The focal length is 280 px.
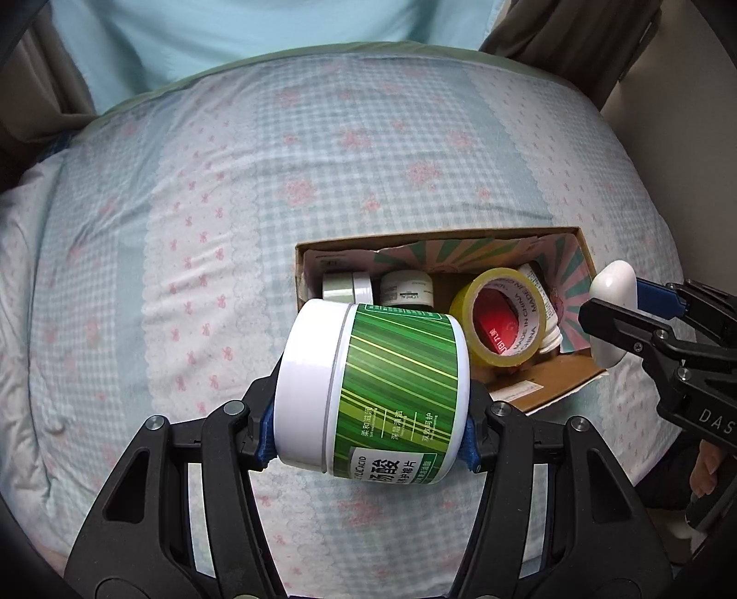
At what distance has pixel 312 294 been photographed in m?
0.240

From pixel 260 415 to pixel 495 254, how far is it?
0.276 metres

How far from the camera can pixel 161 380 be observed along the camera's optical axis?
0.859 feet

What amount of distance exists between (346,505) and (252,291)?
0.267 meters

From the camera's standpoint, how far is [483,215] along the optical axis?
0.359 metres

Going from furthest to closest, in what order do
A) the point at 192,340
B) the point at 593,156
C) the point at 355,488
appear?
the point at 593,156 > the point at 192,340 > the point at 355,488

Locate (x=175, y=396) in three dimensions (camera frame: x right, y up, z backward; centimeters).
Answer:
(-22.6, -13.3, -25.9)

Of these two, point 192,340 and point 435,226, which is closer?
point 192,340

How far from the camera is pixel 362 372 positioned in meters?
0.075

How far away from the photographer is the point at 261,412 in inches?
2.89

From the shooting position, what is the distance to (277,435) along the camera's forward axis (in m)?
0.072

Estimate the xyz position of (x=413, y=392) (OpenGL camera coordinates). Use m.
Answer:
(0.012, -0.030, -0.073)

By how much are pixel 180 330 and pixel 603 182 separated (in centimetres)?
77.5

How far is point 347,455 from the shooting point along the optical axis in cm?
7.1

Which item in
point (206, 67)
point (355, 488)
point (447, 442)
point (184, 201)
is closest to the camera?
point (447, 442)

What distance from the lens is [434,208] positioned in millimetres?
354

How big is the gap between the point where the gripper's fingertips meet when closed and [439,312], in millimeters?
200

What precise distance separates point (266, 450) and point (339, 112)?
0.452 meters

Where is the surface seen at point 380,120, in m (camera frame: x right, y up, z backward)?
(0.019, 0.250, -0.391)

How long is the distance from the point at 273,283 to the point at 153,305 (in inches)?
6.68

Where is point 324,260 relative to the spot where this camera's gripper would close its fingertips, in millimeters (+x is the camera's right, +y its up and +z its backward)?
(-38, 54, -116)

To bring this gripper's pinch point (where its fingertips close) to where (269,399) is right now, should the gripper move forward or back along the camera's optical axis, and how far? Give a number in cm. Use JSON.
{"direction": "back", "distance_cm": 5.2}

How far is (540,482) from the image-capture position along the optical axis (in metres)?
0.257

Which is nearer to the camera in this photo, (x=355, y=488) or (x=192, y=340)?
(x=355, y=488)

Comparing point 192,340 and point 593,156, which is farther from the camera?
point 593,156

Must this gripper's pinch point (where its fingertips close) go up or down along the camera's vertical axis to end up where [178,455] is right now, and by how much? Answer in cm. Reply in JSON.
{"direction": "down", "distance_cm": 1.7}

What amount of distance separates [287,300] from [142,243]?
9.51 inches
